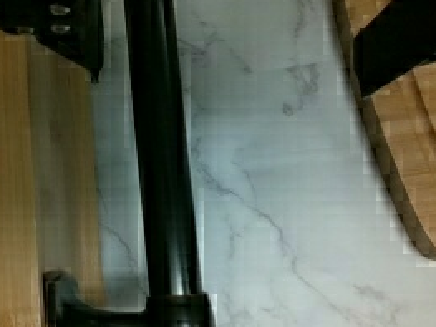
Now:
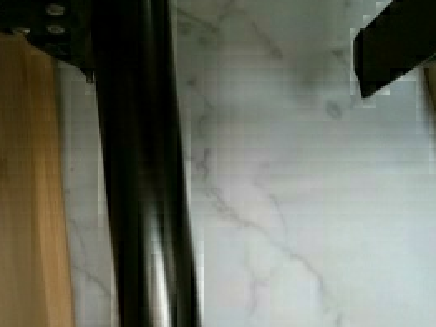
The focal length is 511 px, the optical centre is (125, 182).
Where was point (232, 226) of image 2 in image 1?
[216, 193]
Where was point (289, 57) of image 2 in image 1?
[257, 73]
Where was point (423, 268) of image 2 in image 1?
[353, 222]
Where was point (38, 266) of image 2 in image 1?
[77, 212]
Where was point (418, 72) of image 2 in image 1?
[347, 84]
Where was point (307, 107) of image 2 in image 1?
[270, 108]
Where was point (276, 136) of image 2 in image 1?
[247, 129]
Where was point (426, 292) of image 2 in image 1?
[356, 240]
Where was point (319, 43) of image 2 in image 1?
[277, 64]
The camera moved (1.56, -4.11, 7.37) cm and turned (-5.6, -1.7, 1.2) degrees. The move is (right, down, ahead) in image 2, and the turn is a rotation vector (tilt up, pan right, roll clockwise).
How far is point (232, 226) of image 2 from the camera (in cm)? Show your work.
Match in image 1: (216, 193)
Lens distortion: small
Without the rotation = (216, 193) rotated by (5.6, 1.7, -1.2) degrees = (232, 141)
Shift in y = 141 − 226 = -85 px
Pixels from centre = 141 − 182 = -41 px
Depth = (focal length × move down − pixels from centre × move ahead) ÷ shift = (511 × (-4.11) − (-41) × 7.37) ÷ (-85) = (-2100.21 − (-302.17)) ÷ (-85) = -1798.04 ÷ (-85) = 21.2 cm
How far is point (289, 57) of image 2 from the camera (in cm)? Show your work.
Match in image 1: (257, 73)
Lens distortion: small
Without the rotation = (257, 73) rotated by (5.6, 1.7, -1.2) degrees = (274, 15)
Shift in y = 15 − 57 = -42 px
Pixels from centre = 15 − 182 = -167 px
Depth = (focal length × move down − pixels from centre × move ahead) ÷ shift = (511 × (-4.11) − (-167) × 7.37) ÷ (-42) = (-2100.21 − (-1230.79)) ÷ (-42) = -869.42 ÷ (-42) = 20.7 cm
